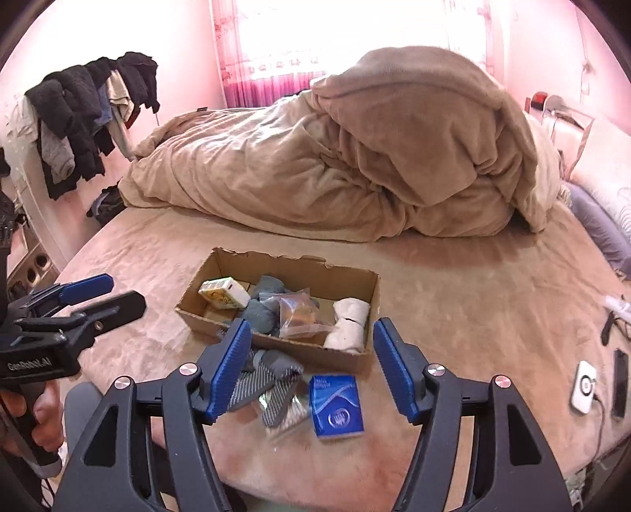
camera range to the white sock roll seen at (349, 323): 11.6 inches
the heaped tan duvet seen at (355, 158) distance from lens: 17.0 inches
further back: the yellow-green carton seen at (223, 294) or the blue packet seen at (335, 408): The yellow-green carton
closest between the spot at (253, 414) and the spot at (420, 314): The spot at (253, 414)
camera depth of the open cardboard box seen at (347, 276): 13.1 inches
Euclidean the open cardboard box seen at (347, 276)–the blue packet seen at (335, 408): 6.9 inches
